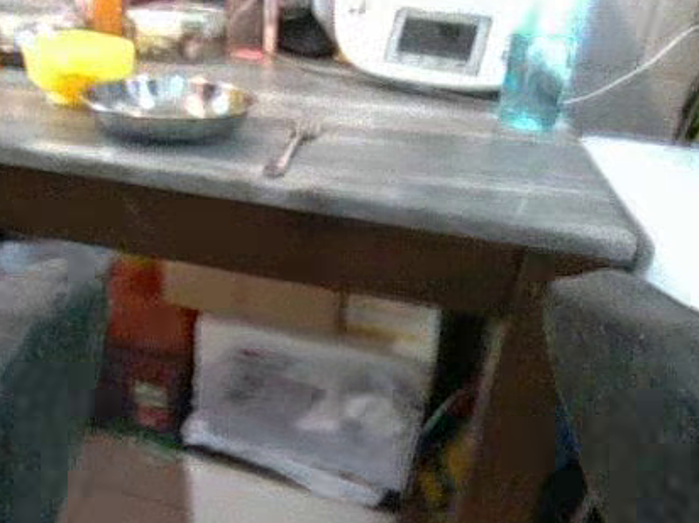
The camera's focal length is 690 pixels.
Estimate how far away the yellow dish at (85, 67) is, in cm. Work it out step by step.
True size ~ 9.8 cm
Opposite edges: (26, 67), (132, 67)
Size in the image = 132 - 26 = 106 px
Depth = focal length * true size / size in the image = 690 * 9.8 / 106 = 63.8 cm
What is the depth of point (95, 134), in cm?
58.2
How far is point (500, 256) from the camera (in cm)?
49.1
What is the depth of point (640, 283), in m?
0.092
